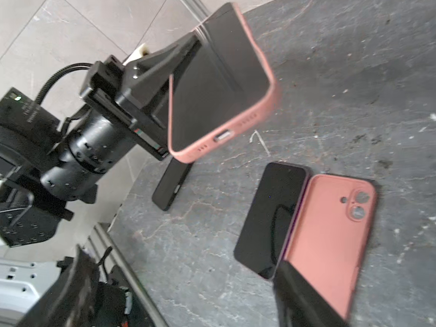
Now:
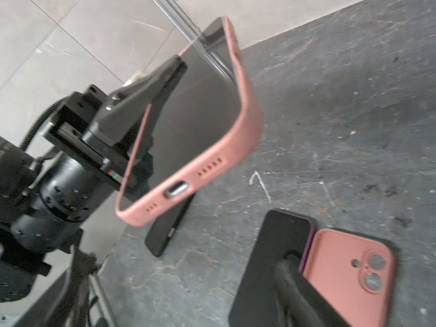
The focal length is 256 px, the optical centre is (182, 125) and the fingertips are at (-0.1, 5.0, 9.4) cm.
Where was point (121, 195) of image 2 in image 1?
[171, 140]
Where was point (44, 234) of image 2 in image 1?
[72, 183]
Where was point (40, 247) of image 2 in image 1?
[67, 196]
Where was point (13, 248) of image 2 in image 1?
[43, 196]
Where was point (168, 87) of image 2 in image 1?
[186, 60]
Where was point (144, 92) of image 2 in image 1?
[167, 64]
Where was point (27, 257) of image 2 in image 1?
[55, 203]
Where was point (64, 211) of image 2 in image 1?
[93, 164]
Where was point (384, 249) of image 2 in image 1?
[369, 186]
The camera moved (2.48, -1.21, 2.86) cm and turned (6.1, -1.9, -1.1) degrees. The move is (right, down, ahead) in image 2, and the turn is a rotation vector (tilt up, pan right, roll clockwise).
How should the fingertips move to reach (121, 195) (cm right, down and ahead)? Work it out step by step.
Match in image 1: (171, 140)
Lens distortion: small
Corrected for the turn = (171, 140) rotated by (-6.1, 1.9, 1.1) degrees = (179, 167)
Disparity in x = 179 - 121 = 58 px
Pixels from centre = 179 - 182 = -3 px
Depth = (focal length * move right - pixels from centre * move ahead) / disparity = (256 * 2.48 - (-3) * 2.86) / 58 = (634.88 - (-8.58)) / 58 = 643.46 / 58 = 11.1 cm
Right of the camera = (x - centre x) * depth / focal length = (121 - 182) * 11.1 / 256 = -2.6 cm
Down from the camera = (y - centre y) * depth / focal length = (195 - 125) * 11.1 / 256 = 3.0 cm
From the fingertips = (right, down, depth) - fingertips = (-2.6, 3.0, 11.1) - (-0.1, 5.0, 9.4) = (-2.5, -2.0, 1.7) cm
Between the fingers? no
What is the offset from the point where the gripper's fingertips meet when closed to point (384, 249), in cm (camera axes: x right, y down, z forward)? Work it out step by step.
Match in image 1: (369, 186)
Lens distortion: small, but non-square pixels can throw off triangulation
Depth: about 24.5 cm
Right of the camera: about 19.5 cm
Down from the camera: about 11.2 cm
From the fingertips = (right, down, depth) - fingertips = (19.5, 11.2, 24.5) - (-0.1, 5.0, 9.4) = (19.6, 6.2, 15.1) cm
Between the fingers? no
